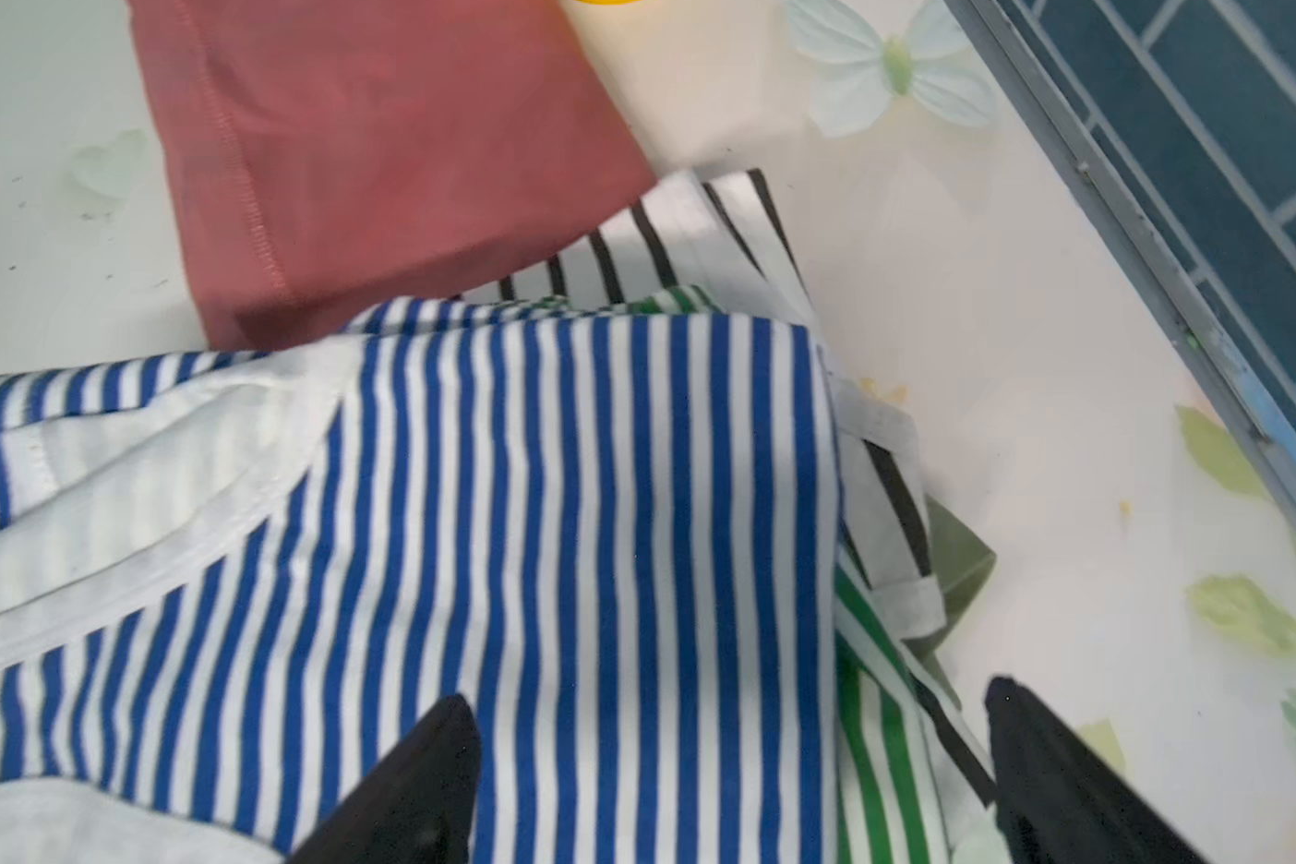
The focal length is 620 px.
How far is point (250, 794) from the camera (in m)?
0.148
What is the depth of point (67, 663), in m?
0.156
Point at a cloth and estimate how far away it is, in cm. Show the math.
Position in the image: (398, 142)
Edge pixels: (167, 169), (566, 22)
Size in pixels = sqrt((566 - 167)^2 + (169 - 22)^2) = 425 px
True size: about 18.0 cm
Distance = focal length * true size / size in pixels = 620 * 18.0 / 425 = 26.3 cm
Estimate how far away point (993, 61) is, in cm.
30.8
